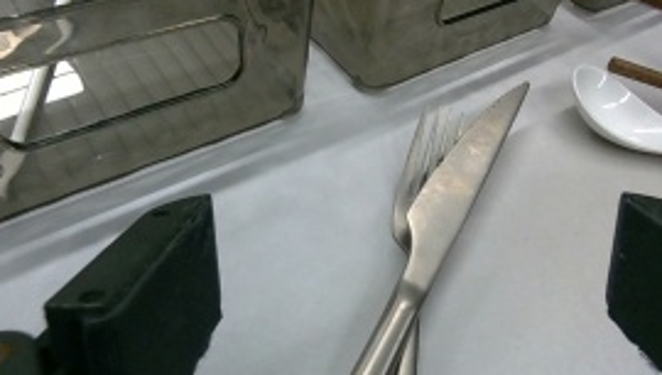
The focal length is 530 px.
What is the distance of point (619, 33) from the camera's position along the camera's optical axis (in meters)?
0.327

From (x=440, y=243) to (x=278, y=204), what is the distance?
66mm

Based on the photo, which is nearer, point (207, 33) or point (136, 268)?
point (136, 268)

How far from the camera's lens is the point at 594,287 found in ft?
0.671

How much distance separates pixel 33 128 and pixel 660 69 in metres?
0.333

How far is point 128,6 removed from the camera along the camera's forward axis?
0.542 ft

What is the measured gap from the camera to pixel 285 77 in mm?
225

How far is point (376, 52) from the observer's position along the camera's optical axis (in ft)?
0.800

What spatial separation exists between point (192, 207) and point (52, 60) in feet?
0.338

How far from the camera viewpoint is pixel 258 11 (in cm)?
19.2

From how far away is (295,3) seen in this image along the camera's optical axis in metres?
0.199

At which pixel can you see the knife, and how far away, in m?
[454,192], 0.205 m

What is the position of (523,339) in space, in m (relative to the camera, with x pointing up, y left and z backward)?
(-0.055, -0.070, -0.188)

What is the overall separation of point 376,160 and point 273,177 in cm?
4.6

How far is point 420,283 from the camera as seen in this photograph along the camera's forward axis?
0.182 m

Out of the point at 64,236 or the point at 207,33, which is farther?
the point at 207,33

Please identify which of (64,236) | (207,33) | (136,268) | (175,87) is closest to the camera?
(136,268)

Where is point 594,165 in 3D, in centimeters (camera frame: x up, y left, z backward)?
(1.1, -12.8, -24.9)
